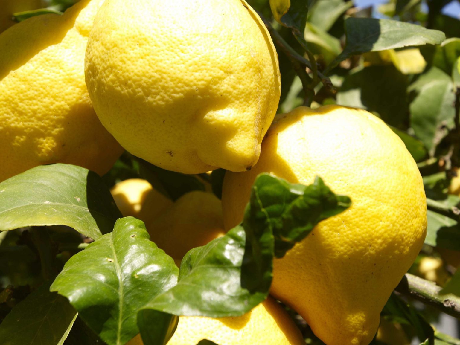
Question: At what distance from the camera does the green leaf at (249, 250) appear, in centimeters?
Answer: 24.7 cm

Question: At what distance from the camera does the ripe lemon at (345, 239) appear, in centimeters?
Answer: 27.2 cm

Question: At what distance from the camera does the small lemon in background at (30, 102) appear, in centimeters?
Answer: 30.6 cm

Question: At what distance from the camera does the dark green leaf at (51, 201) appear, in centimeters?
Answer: 28.1 cm

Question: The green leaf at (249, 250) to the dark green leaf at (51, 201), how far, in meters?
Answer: 0.083 m

